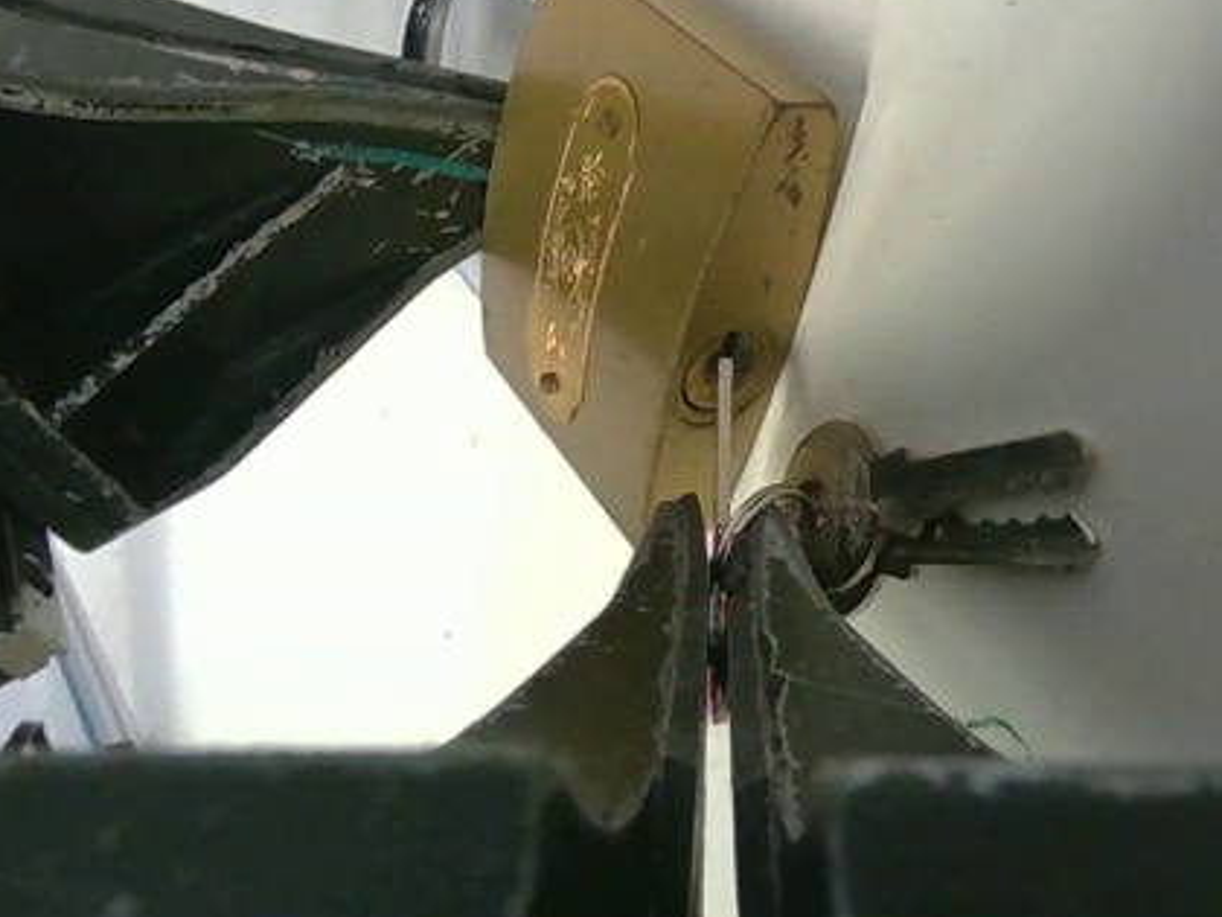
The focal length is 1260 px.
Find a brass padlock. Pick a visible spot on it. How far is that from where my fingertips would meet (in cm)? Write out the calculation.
Where the fingertips would meet: at (722, 525), depth ≈ 15.0 cm
Brass padlock: at (661, 190), depth ≈ 14.9 cm
Ahead = object depth - fingertip depth = 14.9 - 15.0 = -0.1 cm
Right of the fingertips ≈ -0.7 cm
Down from the fingertips ≈ -3.9 cm
Straight-line distance = √(ahead² + right² + down²) = √((-0.1)² + (-0.7)² + (-3.9)²) = 4.0 cm
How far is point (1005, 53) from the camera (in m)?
0.126
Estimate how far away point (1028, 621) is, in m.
0.133
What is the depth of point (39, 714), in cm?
75.8
